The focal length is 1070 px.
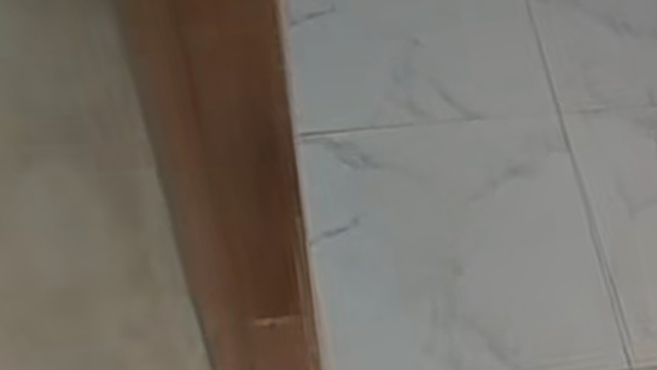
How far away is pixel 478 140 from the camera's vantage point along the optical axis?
1.668 m

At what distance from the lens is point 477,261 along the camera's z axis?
60.90 inches

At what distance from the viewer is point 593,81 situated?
169.2 cm

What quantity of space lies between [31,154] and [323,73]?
936 millimetres

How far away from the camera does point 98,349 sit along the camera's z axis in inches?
45.13

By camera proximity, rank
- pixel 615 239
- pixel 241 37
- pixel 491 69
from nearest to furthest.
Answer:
pixel 241 37, pixel 615 239, pixel 491 69

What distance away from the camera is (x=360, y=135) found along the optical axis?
5.442ft

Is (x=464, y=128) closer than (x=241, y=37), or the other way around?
(x=241, y=37)

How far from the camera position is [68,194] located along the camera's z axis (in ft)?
3.182

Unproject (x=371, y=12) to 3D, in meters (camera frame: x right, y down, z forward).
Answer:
(0.077, -0.303, 1.883)

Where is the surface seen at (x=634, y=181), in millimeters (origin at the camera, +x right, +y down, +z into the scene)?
(473, -6, 1614)

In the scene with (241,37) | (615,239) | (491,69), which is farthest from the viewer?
(491,69)

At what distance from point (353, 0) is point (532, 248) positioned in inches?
22.97

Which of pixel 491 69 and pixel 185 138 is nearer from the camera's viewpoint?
pixel 185 138

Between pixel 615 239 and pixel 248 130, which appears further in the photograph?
pixel 615 239

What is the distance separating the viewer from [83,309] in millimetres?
1098

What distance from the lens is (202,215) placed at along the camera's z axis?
881mm

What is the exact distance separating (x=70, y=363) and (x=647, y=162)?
3.043 feet

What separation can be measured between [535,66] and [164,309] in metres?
0.871

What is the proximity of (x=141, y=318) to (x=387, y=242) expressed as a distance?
1.722 feet

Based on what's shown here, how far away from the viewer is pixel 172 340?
1152 mm

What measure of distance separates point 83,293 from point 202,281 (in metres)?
0.181

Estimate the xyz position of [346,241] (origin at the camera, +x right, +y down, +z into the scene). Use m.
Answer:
(0.027, 0.081, 1.562)
